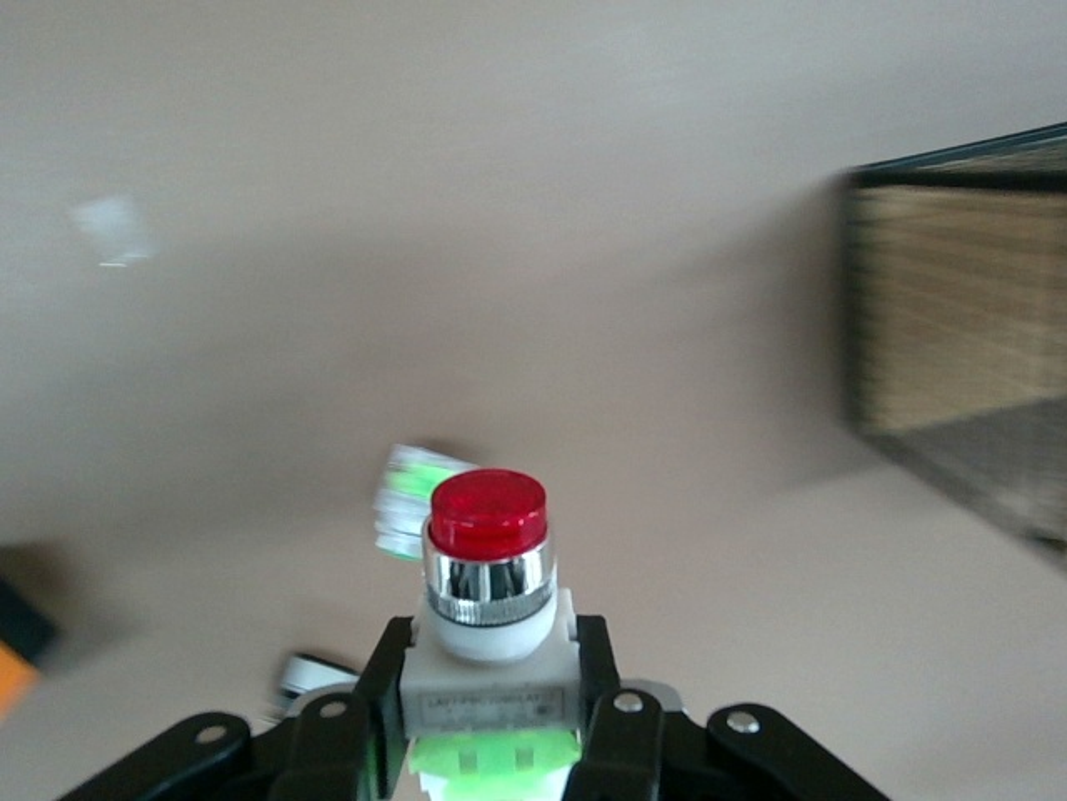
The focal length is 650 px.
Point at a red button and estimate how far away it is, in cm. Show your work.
Pixel: (487, 513)
Endpoints: (430, 515), (544, 515)
Apparent span = 544 - 430 = 114 px
Actual span ~ 2.4 cm
Depth = focal length * actual span / apparent span = 650 * 2.4 / 114 = 13.7 cm
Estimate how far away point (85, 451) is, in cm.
35.8
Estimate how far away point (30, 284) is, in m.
0.325
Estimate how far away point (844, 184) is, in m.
0.355
